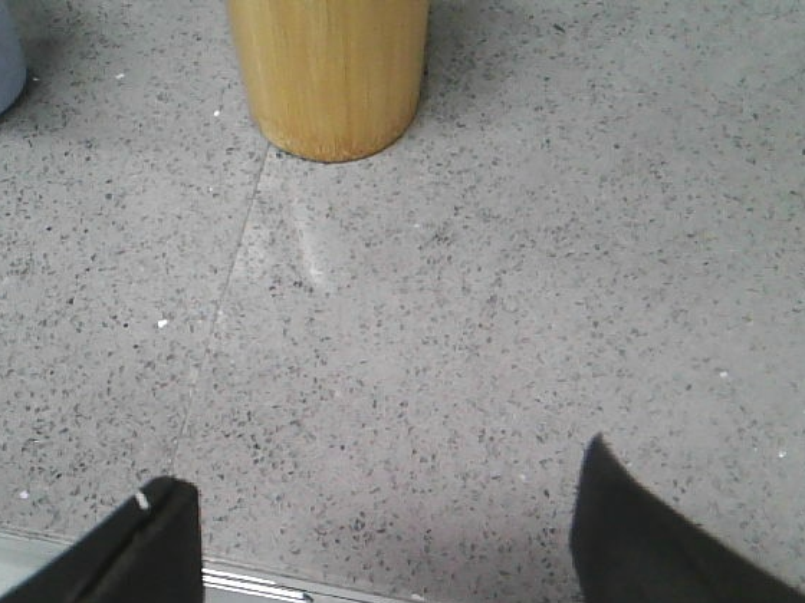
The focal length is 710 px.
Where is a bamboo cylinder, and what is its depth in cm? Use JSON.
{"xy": [331, 68], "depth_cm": 26.7}
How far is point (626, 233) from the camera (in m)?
0.30
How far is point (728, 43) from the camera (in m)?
0.35
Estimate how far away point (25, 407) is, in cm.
27.1
